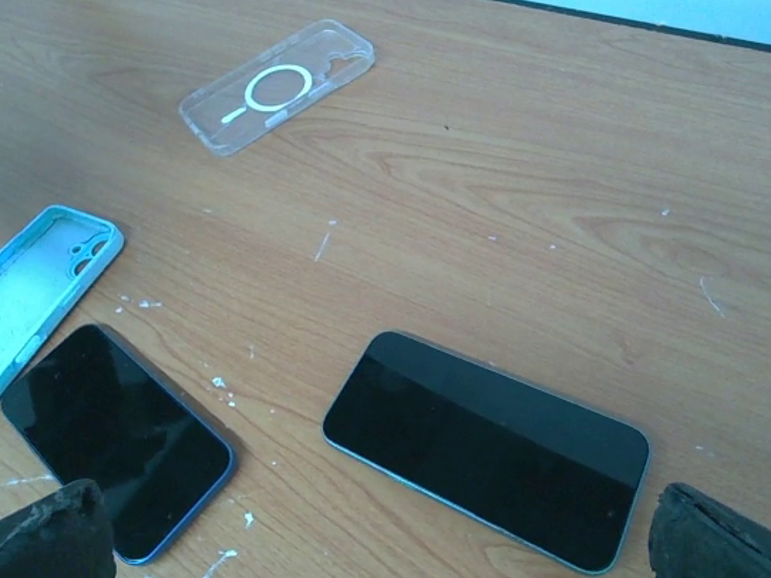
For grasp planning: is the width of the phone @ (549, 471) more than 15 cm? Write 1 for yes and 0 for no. 0
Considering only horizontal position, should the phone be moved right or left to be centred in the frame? left
